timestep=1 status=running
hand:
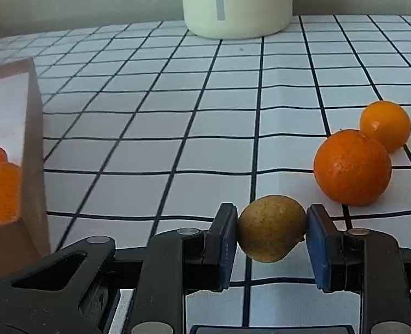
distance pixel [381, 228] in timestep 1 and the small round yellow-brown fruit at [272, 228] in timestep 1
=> Estimated: 7.6cm.
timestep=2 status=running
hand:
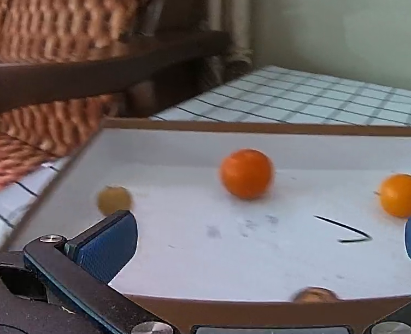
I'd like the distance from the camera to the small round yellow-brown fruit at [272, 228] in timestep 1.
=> The depth is 13.4cm.
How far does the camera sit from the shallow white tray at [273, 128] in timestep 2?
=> Looks like 36.1cm.
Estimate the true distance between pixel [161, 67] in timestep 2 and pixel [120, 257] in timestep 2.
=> Somewhere around 49.6cm.
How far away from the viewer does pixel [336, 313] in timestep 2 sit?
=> It's about 17.3cm away.
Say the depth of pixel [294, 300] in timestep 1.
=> The camera is 15.5cm from pixel [294, 300] in timestep 1.
